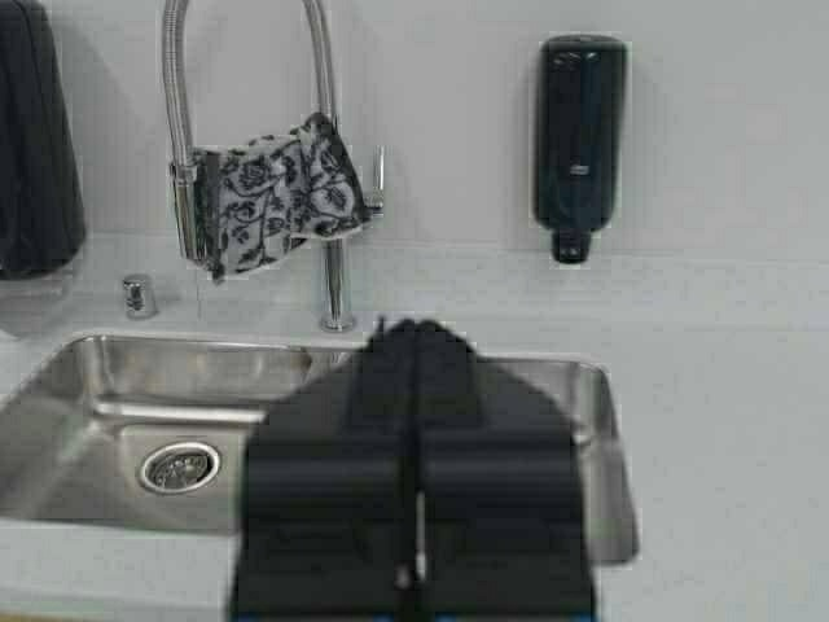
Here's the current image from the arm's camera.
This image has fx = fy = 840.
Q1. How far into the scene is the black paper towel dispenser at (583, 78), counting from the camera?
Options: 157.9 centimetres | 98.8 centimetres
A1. 98.8 centimetres

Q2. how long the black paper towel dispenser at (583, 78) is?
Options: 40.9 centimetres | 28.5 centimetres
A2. 28.5 centimetres

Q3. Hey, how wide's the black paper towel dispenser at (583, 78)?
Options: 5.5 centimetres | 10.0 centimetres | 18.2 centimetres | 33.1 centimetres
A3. 10.0 centimetres

